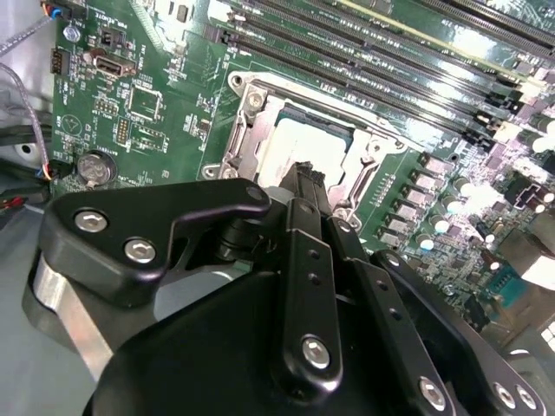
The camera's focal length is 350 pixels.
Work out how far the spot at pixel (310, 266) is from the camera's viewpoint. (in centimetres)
9.0 cm
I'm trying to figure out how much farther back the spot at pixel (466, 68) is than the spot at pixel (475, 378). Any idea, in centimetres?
8.3 cm
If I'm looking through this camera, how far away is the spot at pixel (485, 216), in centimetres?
20.4 cm
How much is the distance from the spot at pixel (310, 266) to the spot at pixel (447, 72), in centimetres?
13.5 cm
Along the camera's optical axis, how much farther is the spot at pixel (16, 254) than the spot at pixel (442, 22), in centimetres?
3.0 cm
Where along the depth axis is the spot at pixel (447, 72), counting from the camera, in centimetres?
16.8 cm
